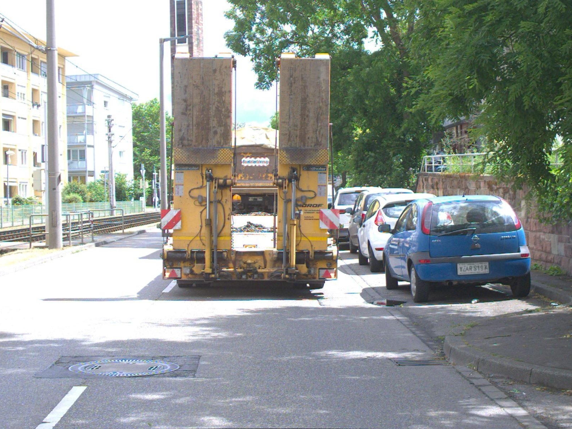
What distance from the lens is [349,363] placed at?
1110 cm

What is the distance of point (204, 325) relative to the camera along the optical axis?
14.1m

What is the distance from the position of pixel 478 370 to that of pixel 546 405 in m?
1.49

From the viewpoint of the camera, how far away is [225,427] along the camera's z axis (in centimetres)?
803

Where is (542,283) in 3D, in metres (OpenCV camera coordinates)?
(3.74, 1.00, 17.94)

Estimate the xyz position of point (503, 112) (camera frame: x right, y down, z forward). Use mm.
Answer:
(1746, -819, 9881)

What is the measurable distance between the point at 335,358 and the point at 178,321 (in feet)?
11.7

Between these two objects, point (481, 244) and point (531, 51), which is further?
point (481, 244)

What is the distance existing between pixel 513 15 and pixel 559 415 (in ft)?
10.5

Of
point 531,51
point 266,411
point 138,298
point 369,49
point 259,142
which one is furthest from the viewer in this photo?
point 369,49

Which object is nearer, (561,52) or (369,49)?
(561,52)

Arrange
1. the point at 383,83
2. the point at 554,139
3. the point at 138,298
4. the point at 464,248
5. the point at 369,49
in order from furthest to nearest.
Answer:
the point at 369,49, the point at 383,83, the point at 138,298, the point at 464,248, the point at 554,139

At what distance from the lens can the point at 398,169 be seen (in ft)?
135

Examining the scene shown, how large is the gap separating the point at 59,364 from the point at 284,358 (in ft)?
6.78

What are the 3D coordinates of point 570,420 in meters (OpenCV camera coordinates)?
(1.92, 1.37, 8.28)

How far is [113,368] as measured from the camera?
10.7m

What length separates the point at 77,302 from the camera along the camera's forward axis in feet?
55.7

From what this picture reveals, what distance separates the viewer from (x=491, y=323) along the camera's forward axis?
13055 millimetres

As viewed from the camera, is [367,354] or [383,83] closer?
[367,354]

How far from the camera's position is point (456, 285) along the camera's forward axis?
54.4ft

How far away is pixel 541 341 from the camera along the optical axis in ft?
36.9

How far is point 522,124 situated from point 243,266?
8145mm

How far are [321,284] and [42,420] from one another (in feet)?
35.3
